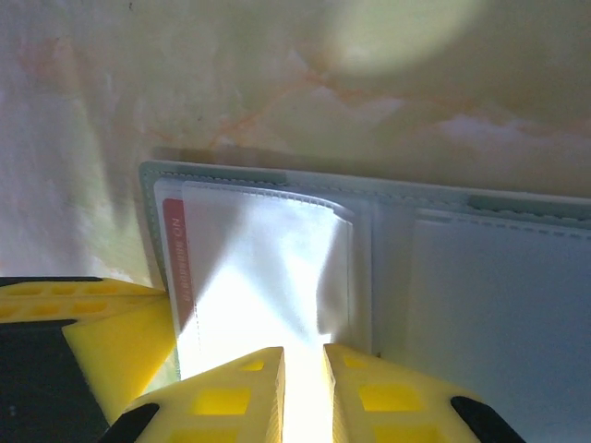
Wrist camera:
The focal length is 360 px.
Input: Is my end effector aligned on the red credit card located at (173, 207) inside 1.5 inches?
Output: No.
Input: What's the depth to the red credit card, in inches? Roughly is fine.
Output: 5 inches.
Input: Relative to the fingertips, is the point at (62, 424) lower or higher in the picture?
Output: The point at (62, 424) is lower in the picture.
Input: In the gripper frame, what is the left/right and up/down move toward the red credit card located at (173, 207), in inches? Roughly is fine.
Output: Left by 2 inches / up by 1 inch.
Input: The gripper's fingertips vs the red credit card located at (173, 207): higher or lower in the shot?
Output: In the shot, the gripper's fingertips appear lower than the red credit card located at (173, 207).
